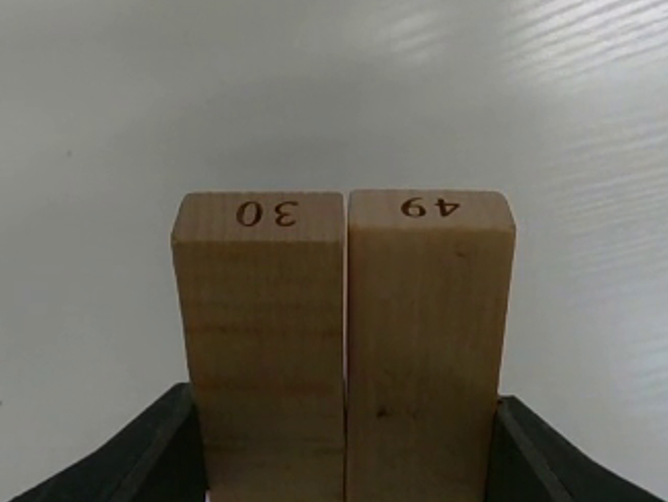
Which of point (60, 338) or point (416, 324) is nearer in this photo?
point (416, 324)

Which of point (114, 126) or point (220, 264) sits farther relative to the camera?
point (114, 126)

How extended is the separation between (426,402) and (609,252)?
154mm

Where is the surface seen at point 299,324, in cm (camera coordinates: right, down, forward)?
(-0.5, 1.1, 12.2)

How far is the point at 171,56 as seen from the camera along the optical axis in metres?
0.265

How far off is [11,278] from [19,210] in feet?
0.086

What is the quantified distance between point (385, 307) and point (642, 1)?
16.7 centimetres

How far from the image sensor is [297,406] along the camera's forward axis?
0.129 meters

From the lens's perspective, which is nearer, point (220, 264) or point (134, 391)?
point (220, 264)

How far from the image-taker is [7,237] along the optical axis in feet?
0.957

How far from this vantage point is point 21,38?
0.271 meters

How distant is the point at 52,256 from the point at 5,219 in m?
0.021

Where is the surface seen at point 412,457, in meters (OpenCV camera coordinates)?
(0.013, 0.034, 0.133)

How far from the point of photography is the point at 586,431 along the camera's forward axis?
277mm

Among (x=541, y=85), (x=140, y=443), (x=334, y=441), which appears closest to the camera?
(x=140, y=443)

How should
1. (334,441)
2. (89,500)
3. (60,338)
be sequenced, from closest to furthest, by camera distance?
(89,500), (334,441), (60,338)

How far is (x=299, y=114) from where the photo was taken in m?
0.264

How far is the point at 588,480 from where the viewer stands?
0.096m

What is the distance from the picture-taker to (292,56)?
25.9 cm

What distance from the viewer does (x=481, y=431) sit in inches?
5.13

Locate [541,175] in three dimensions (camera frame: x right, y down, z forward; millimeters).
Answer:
(66, -24, 257)

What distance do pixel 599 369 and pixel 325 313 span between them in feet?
0.586

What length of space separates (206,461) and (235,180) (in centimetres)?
15.0
